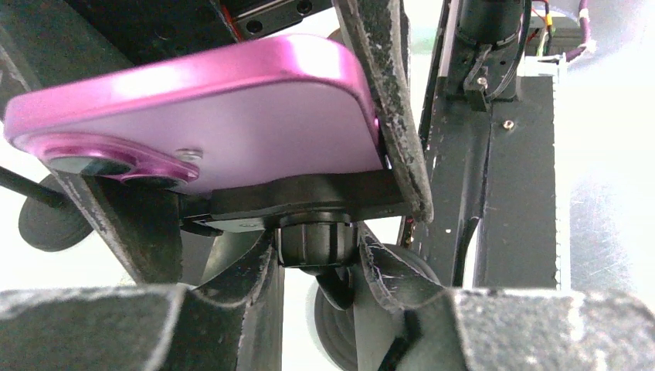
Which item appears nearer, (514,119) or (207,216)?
(207,216)

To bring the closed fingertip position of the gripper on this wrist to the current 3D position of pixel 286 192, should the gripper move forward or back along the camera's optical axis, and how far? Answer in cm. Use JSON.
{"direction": "back", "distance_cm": 4.7}

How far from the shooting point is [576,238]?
0.905 feet

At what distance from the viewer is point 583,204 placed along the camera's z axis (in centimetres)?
28.7

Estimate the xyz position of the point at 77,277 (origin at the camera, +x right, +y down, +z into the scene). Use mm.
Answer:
(-277, 99, 360)

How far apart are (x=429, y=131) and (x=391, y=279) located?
30.0 centimetres

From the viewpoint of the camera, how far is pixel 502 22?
13.35 inches

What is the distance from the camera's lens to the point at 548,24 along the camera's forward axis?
14.79 inches

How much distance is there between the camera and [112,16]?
99 millimetres

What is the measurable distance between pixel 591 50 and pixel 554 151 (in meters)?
0.140

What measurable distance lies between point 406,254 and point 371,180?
215 millimetres

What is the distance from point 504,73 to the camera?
1.136 feet

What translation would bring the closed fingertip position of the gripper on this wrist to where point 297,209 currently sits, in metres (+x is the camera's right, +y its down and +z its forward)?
(-0.008, -0.010, -0.044)

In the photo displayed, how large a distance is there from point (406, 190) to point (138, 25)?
0.318 feet

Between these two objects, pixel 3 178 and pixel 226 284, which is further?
pixel 3 178

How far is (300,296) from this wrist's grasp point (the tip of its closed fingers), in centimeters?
17.3

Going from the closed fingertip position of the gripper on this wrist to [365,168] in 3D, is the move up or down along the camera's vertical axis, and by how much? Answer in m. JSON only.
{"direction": "up", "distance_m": 0.023}

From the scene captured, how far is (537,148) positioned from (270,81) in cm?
33.8

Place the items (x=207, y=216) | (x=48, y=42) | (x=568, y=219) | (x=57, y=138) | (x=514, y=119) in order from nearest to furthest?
(x=57, y=138) → (x=48, y=42) → (x=207, y=216) → (x=568, y=219) → (x=514, y=119)

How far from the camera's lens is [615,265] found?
26.1 cm

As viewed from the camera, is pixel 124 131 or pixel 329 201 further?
pixel 329 201

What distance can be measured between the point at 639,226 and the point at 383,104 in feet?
1.041

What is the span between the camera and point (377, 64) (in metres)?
0.071

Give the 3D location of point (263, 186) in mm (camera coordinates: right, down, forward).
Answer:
(-21, 0, 105)

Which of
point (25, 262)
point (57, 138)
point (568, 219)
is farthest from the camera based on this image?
point (25, 262)

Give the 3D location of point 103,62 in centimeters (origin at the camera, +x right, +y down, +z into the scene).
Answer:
(-7.1, -3.9, 10.2)

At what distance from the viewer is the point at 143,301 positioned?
0.034 metres
